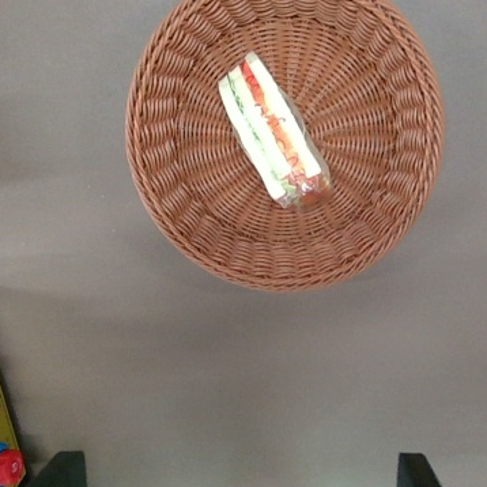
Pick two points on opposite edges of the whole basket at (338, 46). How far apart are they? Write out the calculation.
Real size ≈ 28.8 cm
Opposite edges: (127, 126), (442, 126)
Size in the image = 442 - 127 = 315 px
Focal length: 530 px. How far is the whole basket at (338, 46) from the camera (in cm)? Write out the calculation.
Distance from the camera = focal length · real size / size in the image = 530 · 28.8 / 315 = 48.5 cm
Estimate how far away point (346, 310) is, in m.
0.604
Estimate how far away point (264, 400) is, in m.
0.648
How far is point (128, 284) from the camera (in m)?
0.596
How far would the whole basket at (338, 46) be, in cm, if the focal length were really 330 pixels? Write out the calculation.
Distance from the camera = focal length · real size / size in the image = 330 · 28.8 / 315 = 30.2 cm
